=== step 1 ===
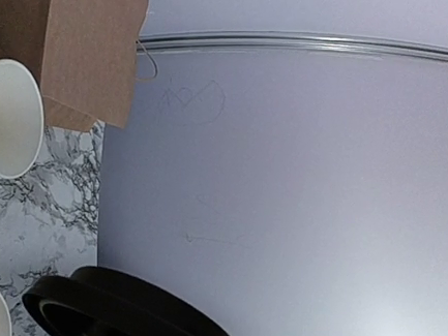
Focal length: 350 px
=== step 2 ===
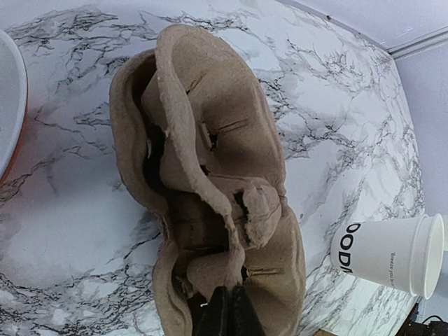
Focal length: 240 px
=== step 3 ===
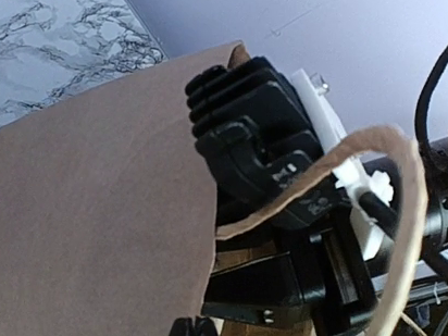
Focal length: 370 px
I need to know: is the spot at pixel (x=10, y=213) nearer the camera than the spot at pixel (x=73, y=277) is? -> no
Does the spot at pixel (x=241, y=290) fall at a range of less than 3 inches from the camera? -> no
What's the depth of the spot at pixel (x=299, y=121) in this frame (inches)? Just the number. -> 3.5
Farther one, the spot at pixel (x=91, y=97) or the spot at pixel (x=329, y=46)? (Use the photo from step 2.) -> spot at pixel (x=329, y=46)
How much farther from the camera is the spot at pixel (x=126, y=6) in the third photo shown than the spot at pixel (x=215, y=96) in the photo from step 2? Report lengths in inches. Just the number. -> 18.8
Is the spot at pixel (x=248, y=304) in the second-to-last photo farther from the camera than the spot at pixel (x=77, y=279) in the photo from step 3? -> no
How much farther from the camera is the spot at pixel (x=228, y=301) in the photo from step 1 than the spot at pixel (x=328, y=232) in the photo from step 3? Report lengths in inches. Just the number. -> 21.0
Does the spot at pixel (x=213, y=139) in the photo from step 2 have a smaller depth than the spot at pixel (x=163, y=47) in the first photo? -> yes
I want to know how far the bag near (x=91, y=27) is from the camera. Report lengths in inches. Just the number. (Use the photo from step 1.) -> 15.2
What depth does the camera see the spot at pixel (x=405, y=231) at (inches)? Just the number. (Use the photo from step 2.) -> 7.2
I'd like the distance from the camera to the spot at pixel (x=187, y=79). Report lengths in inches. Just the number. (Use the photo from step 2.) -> 5.2
